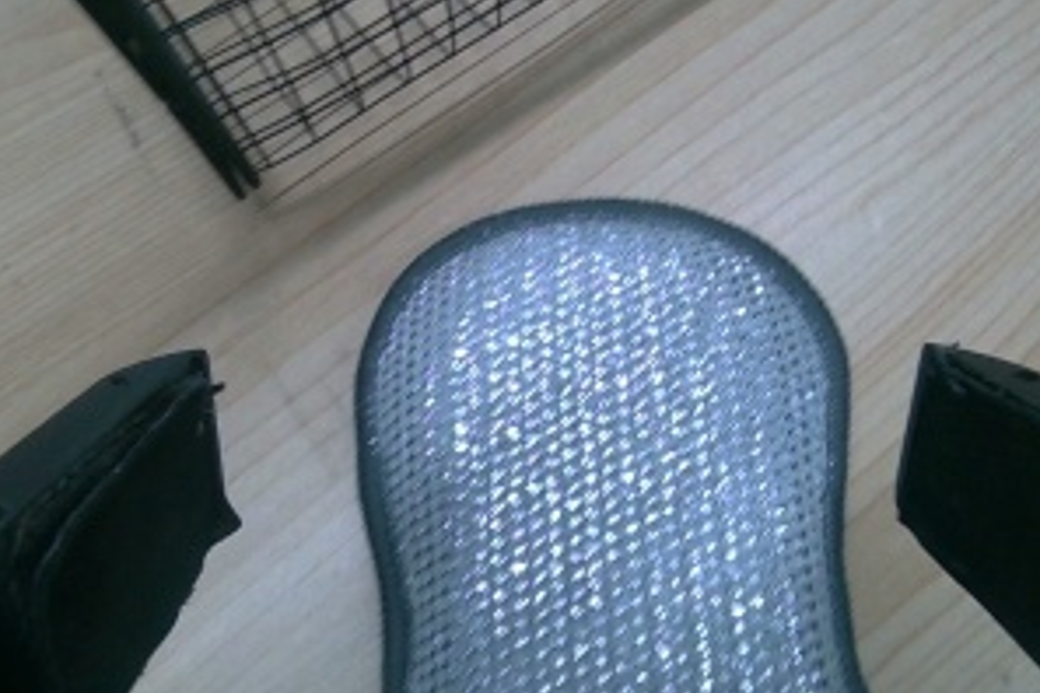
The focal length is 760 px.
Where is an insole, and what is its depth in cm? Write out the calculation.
Position in the image: (600, 386)
Edge pixels: (365, 497), (841, 470)
Span in pixels = √((841 − 365)² + (497 − 470)²) = 477 px
Actual span ≈ 9.3 cm
Depth = focal length × actual span / span in pixels = 760 × 9.3 / 477 = 14.8 cm
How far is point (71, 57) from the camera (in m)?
0.204
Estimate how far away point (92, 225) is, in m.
0.187
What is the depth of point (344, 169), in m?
0.185
